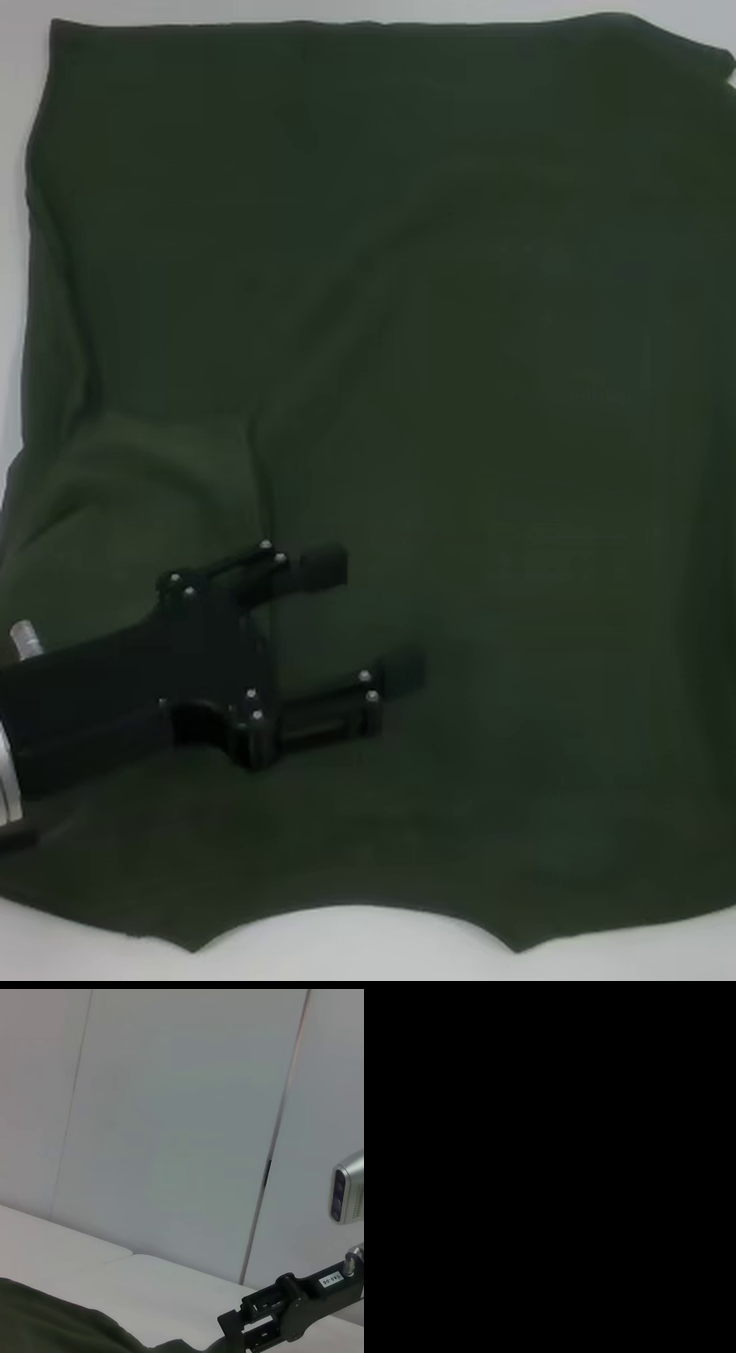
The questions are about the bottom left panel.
Depth ordering question: point (45, 1227) in front of the cloth at (4, 1331) relative to the camera?
=> No
What's the depth to point (337, 1255)?
=> 774 millimetres
Work out how far point (193, 1034) is from the cloth at (4, 1331).
=> 565 millimetres
what depth is point (193, 1034) at
=> 852 millimetres
need distance point (45, 1227) to point (29, 1101)
=> 251 millimetres
Does the gap between the lens and point (218, 1174) exceed 2000 millimetres?
=> No
Tell me the distance from the viewpoint to point (29, 1101).
=> 978 millimetres
what depth is point (129, 1099) at
=> 898 millimetres
